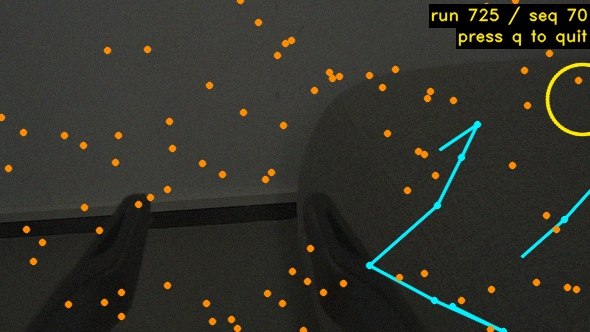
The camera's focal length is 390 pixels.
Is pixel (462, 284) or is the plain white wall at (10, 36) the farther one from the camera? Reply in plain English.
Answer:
It would be the plain white wall at (10, 36).
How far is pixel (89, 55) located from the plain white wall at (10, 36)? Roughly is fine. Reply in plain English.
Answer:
Around 11 cm, point to point.
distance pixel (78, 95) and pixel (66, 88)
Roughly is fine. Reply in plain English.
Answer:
roughly 2 cm
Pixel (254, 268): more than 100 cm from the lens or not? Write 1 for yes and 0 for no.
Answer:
0
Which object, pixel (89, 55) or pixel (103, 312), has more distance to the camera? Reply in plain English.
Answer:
Pixel (89, 55) is further.
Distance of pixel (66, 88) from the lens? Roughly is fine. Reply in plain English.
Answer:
Pixel (66, 88) sits about 54 cm away.
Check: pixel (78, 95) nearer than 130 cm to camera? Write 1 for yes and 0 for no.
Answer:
1
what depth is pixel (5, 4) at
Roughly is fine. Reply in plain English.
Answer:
Approximately 47 cm.
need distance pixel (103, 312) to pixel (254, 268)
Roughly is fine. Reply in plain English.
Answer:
Around 59 cm, point to point.
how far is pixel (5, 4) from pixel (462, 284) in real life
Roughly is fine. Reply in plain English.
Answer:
Estimated: 61 cm.
